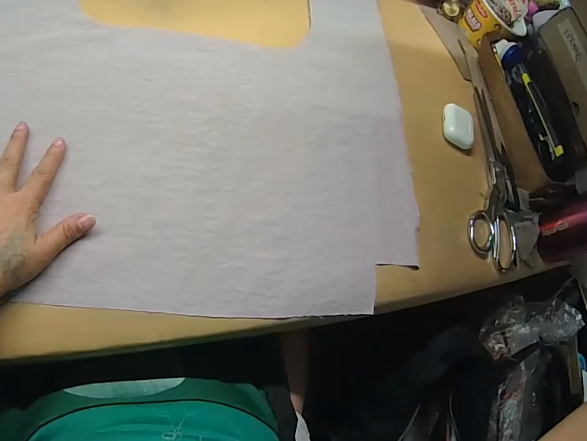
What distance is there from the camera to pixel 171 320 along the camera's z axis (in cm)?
31.4

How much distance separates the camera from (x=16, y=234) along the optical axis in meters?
0.256

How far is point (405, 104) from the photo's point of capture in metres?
0.477

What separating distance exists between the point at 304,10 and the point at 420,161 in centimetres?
22.1

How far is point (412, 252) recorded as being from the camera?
414mm

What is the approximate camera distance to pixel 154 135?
35.3 centimetres

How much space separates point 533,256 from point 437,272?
0.601 ft

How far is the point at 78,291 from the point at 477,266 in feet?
1.340

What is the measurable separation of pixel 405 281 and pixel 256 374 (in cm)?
17.9

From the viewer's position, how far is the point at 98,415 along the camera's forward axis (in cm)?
27.3

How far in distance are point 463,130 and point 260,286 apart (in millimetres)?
320

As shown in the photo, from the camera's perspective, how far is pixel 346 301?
37.8cm

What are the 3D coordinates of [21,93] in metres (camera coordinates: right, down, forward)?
(-0.242, -0.124, 0.317)

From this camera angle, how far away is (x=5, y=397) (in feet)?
1.021

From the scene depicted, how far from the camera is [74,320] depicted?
0.938ft

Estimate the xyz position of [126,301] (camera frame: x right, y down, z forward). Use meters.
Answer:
(-0.128, 0.063, 0.305)

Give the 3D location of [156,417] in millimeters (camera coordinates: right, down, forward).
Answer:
(-98, 150, 283)
